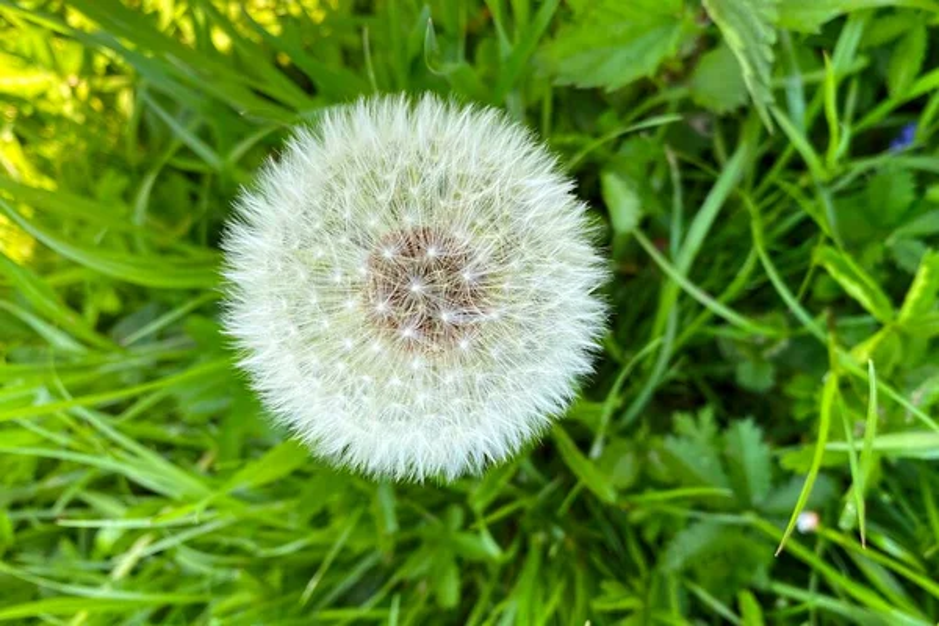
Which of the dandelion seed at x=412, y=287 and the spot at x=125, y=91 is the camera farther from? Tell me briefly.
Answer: the spot at x=125, y=91
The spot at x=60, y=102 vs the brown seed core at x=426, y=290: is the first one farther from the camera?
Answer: Yep
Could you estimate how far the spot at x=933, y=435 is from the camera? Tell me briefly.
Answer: 17.0 cm, roughly.
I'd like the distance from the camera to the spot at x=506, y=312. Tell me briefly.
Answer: Somewhere near 15.7 cm.
